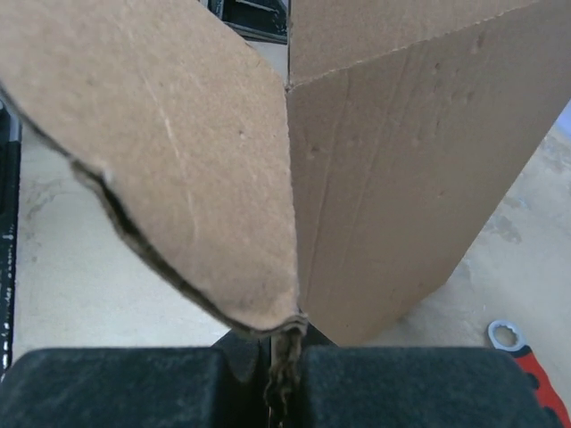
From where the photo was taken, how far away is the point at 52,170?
19.23 inches

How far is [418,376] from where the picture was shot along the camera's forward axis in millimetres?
33

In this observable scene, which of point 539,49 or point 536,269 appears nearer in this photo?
point 539,49

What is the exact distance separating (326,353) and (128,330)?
1.214 ft

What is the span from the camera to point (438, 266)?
1.071ft

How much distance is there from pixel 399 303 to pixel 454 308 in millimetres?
81

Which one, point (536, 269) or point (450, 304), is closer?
point (450, 304)

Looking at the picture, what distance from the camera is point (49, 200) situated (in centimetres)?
45.7

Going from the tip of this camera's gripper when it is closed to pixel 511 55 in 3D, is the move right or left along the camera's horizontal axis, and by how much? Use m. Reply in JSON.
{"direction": "right", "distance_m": 0.087}

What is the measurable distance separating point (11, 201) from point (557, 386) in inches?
23.52

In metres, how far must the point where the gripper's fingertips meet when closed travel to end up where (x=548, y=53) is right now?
0.148

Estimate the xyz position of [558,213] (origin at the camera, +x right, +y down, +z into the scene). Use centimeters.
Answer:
(31.7, 0.0, 45.0)

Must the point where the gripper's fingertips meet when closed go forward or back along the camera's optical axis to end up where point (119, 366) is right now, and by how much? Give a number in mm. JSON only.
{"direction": "back", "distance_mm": 115}

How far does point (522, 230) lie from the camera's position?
434 mm

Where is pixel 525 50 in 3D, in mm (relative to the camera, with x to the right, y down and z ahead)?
(91, -62, 147)

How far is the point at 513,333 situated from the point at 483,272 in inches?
2.67

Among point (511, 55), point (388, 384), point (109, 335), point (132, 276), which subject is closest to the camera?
point (388, 384)

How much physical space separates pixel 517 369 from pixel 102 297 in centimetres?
40.8

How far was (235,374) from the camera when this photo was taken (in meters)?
0.041

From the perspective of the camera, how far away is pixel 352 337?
31.0 cm

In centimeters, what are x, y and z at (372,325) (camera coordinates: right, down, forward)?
(7.2, 9.3, 32.2)

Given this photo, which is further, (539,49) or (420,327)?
(420,327)

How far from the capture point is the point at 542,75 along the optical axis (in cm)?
17.4

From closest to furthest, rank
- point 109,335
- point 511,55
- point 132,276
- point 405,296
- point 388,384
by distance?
point 388,384 < point 511,55 < point 405,296 < point 109,335 < point 132,276

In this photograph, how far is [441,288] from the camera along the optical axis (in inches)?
15.35

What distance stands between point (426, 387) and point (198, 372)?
0.019m

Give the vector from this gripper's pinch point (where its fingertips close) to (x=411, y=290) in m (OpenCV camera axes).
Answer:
(0.111, 0.037, 0.181)
